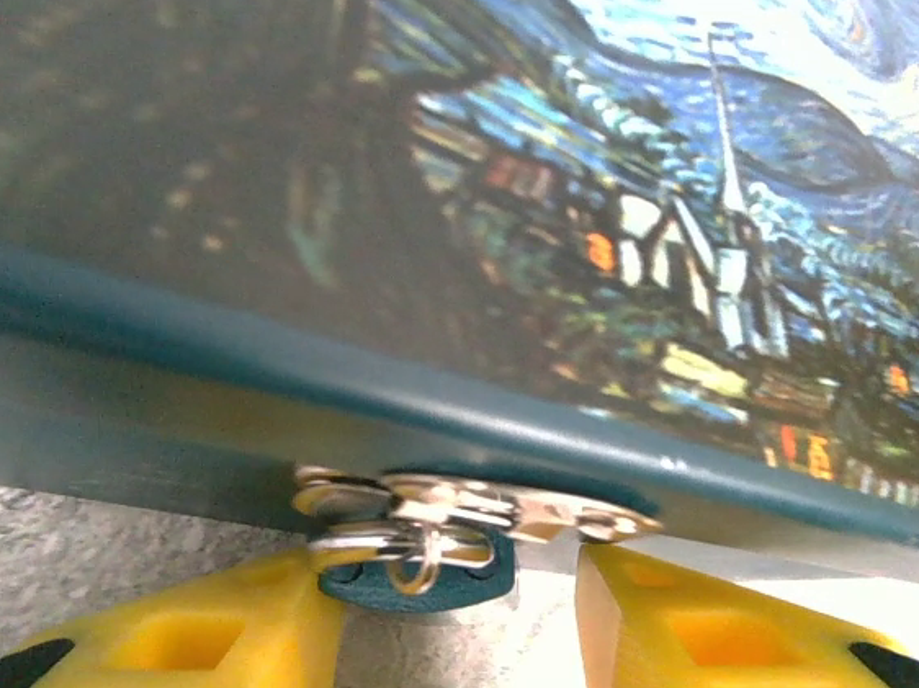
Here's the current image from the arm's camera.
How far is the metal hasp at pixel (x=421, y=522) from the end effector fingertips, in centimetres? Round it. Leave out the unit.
3
